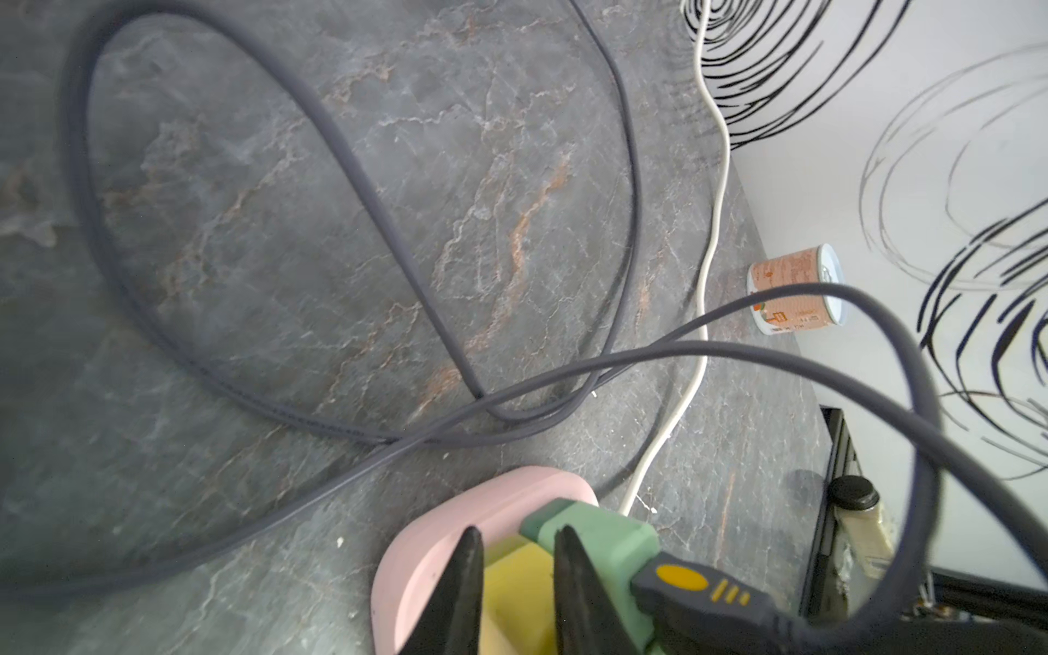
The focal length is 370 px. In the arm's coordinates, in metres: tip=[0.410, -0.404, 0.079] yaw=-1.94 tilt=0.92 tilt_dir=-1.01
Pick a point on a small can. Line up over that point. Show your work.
Small can: at (802, 312)
Where the gripper would land: (416, 496)
Error right in the image: about 0.355 m
Error up in the image: about 0.119 m
Image right, in the arm's axes = (cos(yaw), sin(yaw)) = (cos(-1.94), sin(-1.94)) = (-0.361, -0.933)
Image up, in the arm's axes = (-sin(yaw), cos(yaw)) = (0.933, -0.361)
Move = error right * image right + error up * image up = 0.355 * (-0.361, -0.933) + 0.119 * (0.933, -0.361) = (-0.017, -0.374) m
Goal = tip + move = (0.410, -0.404) + (-0.017, -0.374) = (0.393, -0.778) m
Length of the move = sqrt((-0.017)^2 + (-0.374)^2) = 0.374 m
Lined up before the move (within 0.02 m)? 0.374 >= 0.02, so no
